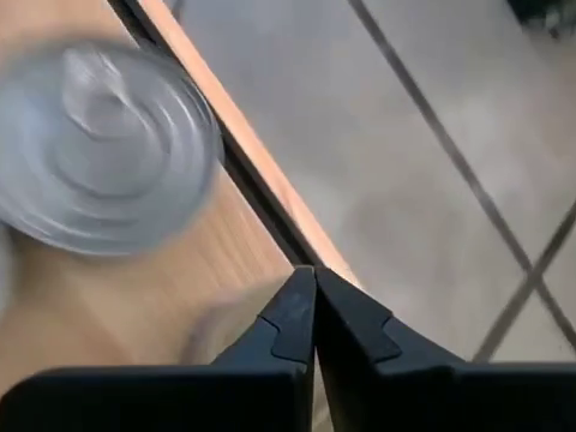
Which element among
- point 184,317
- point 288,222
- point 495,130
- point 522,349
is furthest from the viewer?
point 495,130

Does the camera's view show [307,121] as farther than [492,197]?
No

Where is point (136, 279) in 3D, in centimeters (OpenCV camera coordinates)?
(-6.6, 2.7, 16.7)

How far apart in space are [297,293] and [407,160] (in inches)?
60.70

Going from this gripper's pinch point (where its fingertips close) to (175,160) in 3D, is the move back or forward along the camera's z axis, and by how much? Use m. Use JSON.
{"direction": "forward", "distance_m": 0.049}

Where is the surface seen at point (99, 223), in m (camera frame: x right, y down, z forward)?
(-0.071, 0.003, 0.144)

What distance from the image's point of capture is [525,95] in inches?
78.33

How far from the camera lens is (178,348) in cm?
16.8

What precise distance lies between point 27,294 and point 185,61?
5.51 inches

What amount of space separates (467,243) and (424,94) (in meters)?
0.647

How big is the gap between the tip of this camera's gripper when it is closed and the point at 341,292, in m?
0.023

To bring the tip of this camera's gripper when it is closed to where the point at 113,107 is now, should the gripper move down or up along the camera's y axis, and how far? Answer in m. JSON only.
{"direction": "up", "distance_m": 0.061}

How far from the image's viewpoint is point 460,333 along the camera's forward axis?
1479 mm

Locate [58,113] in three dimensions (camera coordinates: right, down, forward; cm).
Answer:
(-8.5, -3.8, 14.1)

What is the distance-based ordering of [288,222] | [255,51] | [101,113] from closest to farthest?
[101,113] < [288,222] < [255,51]

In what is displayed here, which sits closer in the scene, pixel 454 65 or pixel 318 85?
pixel 318 85

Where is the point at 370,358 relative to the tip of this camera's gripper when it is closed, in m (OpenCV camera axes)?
(0.005, 0.003, -0.049)

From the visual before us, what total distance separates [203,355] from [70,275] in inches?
2.54

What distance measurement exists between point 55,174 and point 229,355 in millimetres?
114

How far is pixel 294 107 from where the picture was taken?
52.93 inches

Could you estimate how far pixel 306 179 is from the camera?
1307 mm

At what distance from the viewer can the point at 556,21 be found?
6.971ft

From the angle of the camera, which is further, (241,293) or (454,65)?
(454,65)

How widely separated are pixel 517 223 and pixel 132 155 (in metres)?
1.957

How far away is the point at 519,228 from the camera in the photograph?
1765mm

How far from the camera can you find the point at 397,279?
139.6 centimetres

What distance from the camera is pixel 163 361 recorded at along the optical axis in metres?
0.164
